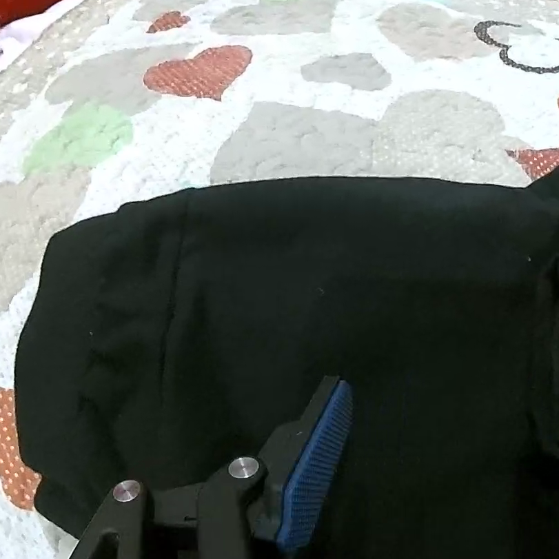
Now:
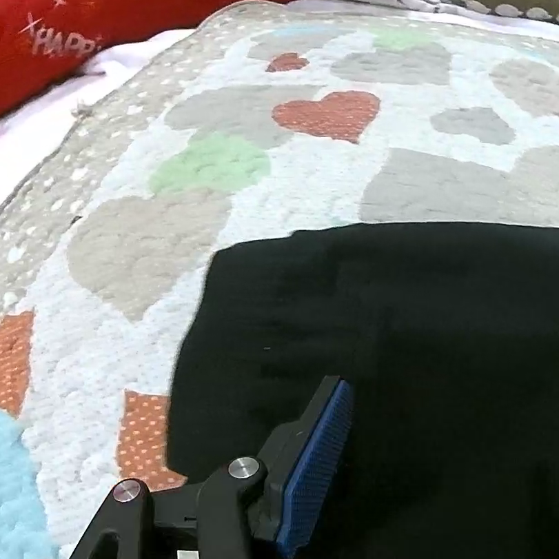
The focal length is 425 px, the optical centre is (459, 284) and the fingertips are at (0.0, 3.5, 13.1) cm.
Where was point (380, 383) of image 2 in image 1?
[197, 365]
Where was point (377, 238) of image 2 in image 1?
[205, 203]
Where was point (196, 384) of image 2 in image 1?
[32, 378]
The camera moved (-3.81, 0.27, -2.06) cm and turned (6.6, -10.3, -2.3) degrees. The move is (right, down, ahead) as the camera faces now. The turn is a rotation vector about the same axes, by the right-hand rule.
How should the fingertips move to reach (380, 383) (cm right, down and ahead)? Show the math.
Same point in image 1: (197, 365)
Lens distortion: too large to triangulate
Estimated depth ≈ 15.3 cm
Right of the camera = (x - centre x) * depth / focal length = (380 - 459) * 15.3 / 425 = -2.8 cm
Down from the camera = (y - centre y) * depth / focal length = (383 - 284) * 15.3 / 425 = 3.6 cm
Offset = (right, down, depth) - fingertips = (-2.8, 3.6, 15.3) - (0.0, 3.5, 13.1) = (-2.8, 0.1, 2.2) cm
Between the fingers? no
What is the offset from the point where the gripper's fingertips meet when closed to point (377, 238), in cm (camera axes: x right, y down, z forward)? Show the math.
Same point in image 1: (205, 203)
Lens distortion: too large to triangulate
Estimated depth ≈ 18.6 cm
Right of the camera = (x - centre x) * depth / focal length = (377 - 459) * 18.6 / 425 = -3.6 cm
Down from the camera = (y - centre y) * depth / focal length = (238 - 284) * 18.6 / 425 = -2.0 cm
Offset = (right, down, depth) - fingertips = (-3.6, -2.0, 18.6) - (0.0, 3.5, 13.1) = (-3.6, -5.5, 5.5) cm
Between the fingers? no
